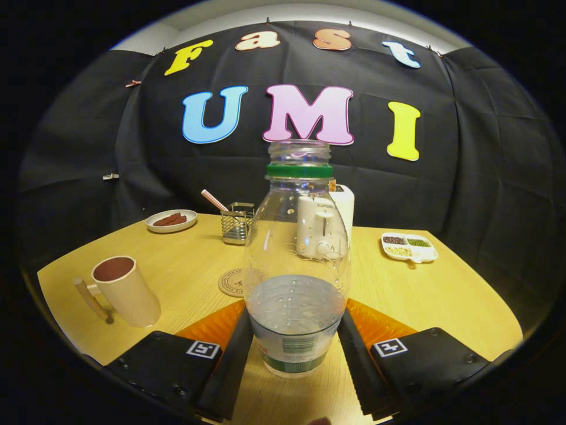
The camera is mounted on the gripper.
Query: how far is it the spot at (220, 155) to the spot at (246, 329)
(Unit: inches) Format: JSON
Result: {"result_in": 30.9}
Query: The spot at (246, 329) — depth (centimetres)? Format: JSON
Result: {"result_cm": 10.0}
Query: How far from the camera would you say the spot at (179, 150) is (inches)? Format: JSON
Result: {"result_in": 30.9}
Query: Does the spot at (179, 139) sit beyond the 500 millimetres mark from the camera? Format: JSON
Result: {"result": true}
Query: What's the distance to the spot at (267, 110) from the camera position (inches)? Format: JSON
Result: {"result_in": 26.1}
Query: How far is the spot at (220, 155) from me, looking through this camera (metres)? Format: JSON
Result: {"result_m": 0.755}
